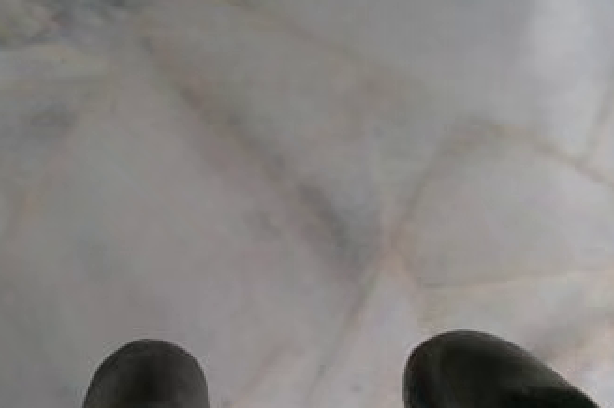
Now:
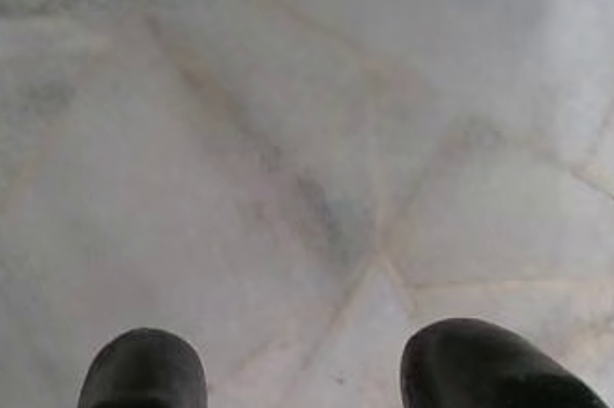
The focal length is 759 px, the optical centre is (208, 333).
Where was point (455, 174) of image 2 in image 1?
[458, 174]
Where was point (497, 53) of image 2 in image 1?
[490, 53]
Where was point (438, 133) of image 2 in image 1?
[438, 135]
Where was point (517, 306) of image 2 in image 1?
[529, 300]
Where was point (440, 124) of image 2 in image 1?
[439, 126]
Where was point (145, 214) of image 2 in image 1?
[152, 232]
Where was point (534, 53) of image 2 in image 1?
[527, 51]
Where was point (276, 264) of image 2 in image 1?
[286, 274]
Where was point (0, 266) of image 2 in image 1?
[11, 293]
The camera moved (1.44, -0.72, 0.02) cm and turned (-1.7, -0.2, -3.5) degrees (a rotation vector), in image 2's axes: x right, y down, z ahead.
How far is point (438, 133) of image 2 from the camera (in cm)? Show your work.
Same point in image 1: (438, 135)
Lens distortion: small
Corrected for the turn = (438, 135) rotated by (1.7, 0.2, 3.5) degrees = (455, 125)
Parallax in x = 455 - 438 = 17 px
Pixels from centre = 455 - 208 = 247 px
Depth = (focal length * move right - pixels from centre * move ahead) / parallax = (759 * 1.44 - 247 * 0.02) / 17 = (1092.96 - 4.94) / 17 = 1088.02 / 17 = 64.0 cm
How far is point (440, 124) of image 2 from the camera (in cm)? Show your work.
Same point in image 1: (439, 126)
Lens distortion: small
Corrected for the turn = (439, 126) rotated by (1.7, 0.2, 3.5) degrees = (457, 116)
Parallax in x = 457 - 440 = 17 px
Pixels from centre = 457 - 208 = 249 px
Depth = (focal length * move right - pixels from centre * move ahead) / parallax = (759 * 1.44 - 249 * 0.02) / 17 = (1092.96 - 4.98) / 17 = 1087.98 / 17 = 64.0 cm
